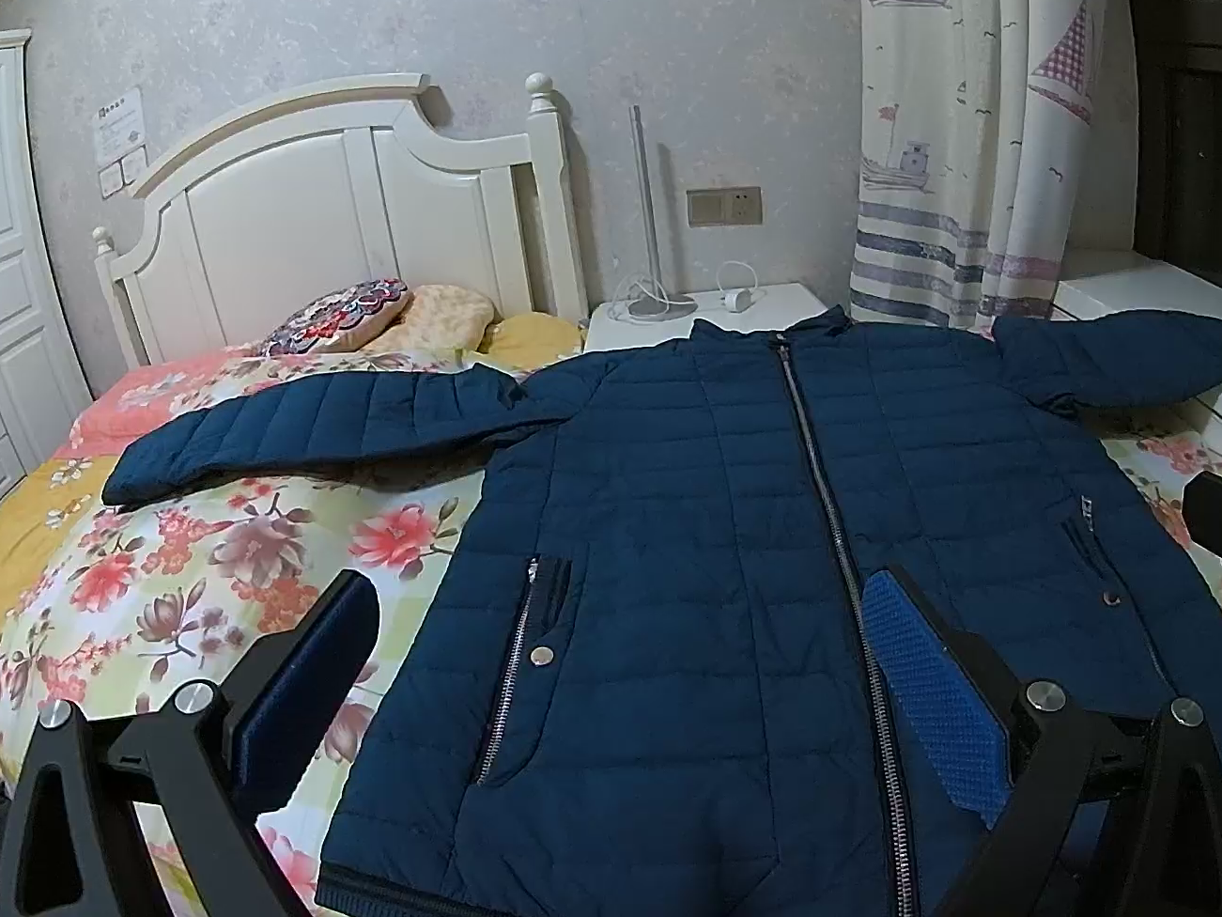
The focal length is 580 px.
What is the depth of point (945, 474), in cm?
37.5
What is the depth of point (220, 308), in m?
1.385
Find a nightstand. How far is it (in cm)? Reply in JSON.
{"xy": [777, 306], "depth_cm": 123.2}
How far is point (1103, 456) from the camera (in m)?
0.353
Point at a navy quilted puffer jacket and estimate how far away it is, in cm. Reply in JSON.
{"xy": [641, 747], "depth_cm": 23.6}
